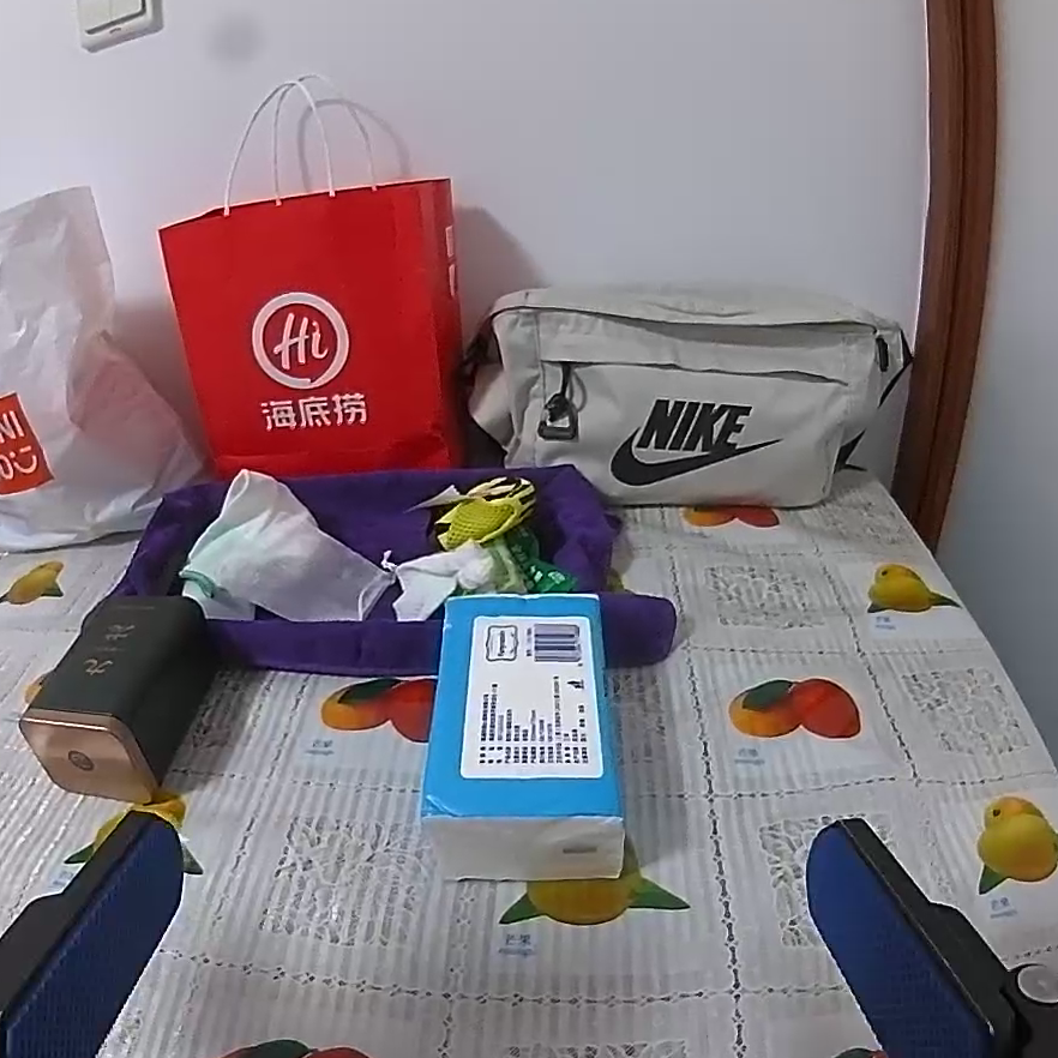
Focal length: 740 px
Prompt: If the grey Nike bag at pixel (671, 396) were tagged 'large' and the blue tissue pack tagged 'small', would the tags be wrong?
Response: no

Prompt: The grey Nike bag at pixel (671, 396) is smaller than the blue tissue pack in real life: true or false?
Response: false

